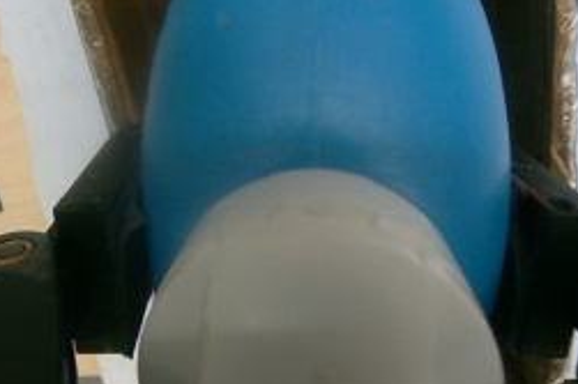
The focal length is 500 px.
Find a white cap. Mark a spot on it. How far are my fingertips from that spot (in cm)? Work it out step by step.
Where the fingertips would meet: at (296, 155), depth: about 11.4 cm
White cap: at (316, 304), depth: about 5.4 cm
Forward = object depth - fingertip depth = 5.4 - 11.4 = -6.0 cm
Right of the fingertips: about -0.3 cm
Down from the fingertips: about 1.2 cm
Straight-line distance = sqrt(forward^2 + right^2 + down^2) = sqrt((-6.0)^2 + (-0.3)^2 + 1.2^2) = 6.1 cm
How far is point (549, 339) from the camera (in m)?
0.076
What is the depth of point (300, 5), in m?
0.075
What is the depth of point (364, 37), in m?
0.074
